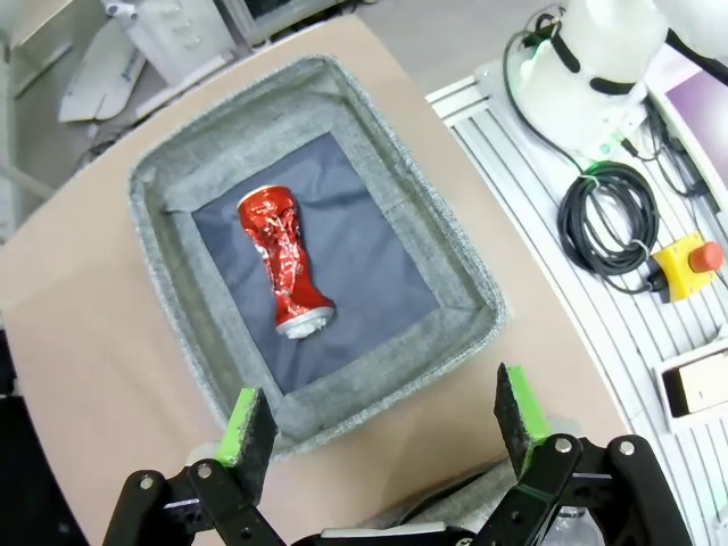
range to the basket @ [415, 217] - 369 mm
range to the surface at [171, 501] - 89 mm
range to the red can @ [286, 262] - 334 mm
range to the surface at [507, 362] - 351 mm
